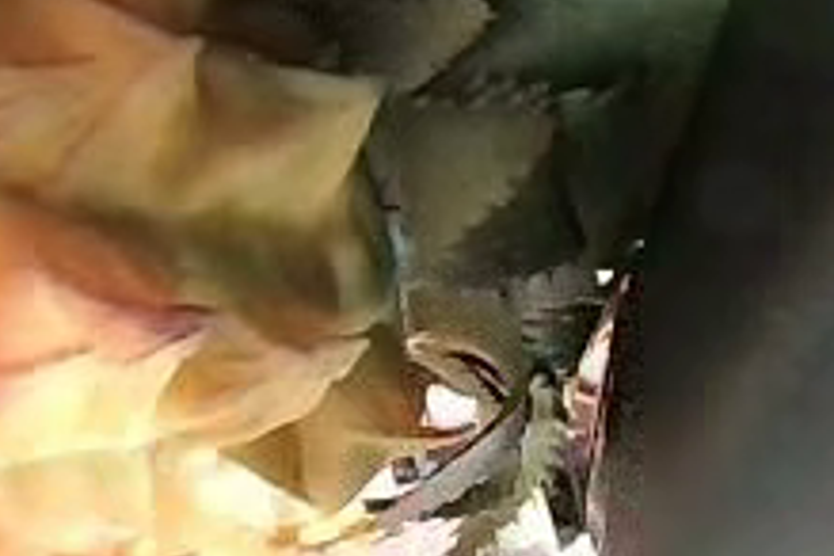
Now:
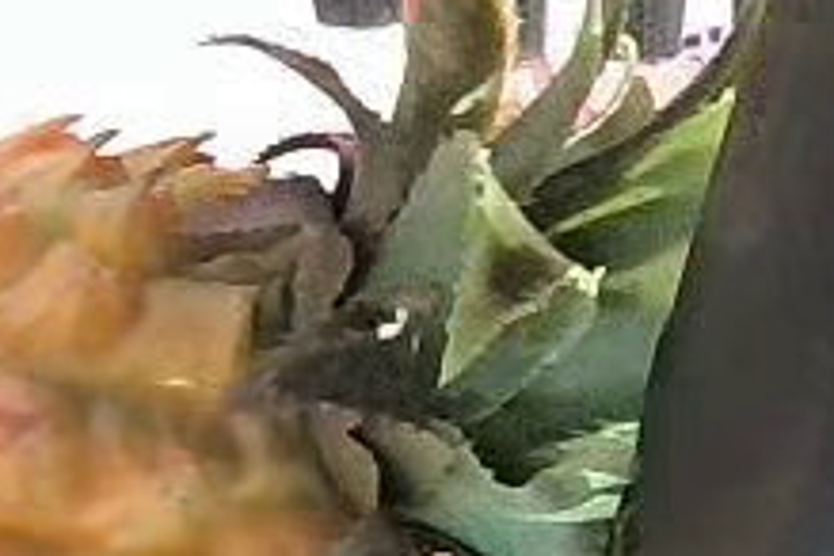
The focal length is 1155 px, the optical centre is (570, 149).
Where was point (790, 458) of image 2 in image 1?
on the gripper
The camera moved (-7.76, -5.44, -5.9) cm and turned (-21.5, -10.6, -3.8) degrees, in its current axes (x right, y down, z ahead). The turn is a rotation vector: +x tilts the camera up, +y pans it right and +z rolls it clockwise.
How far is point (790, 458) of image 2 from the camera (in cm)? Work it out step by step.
Match in image 1: it moves with the camera, so can't triangulate
Depth ~ 7.0 cm
